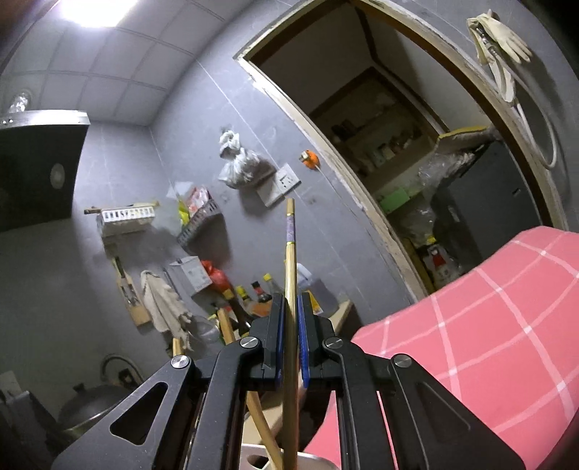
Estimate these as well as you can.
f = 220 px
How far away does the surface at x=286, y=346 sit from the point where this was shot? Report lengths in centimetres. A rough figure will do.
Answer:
10
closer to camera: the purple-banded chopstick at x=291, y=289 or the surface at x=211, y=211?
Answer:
purple-banded chopstick at x=291, y=289
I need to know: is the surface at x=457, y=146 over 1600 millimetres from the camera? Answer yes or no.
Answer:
no
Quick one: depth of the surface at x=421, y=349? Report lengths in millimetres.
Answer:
249
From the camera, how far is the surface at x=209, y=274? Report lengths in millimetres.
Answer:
971
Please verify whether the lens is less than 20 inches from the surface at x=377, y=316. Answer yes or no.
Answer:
no
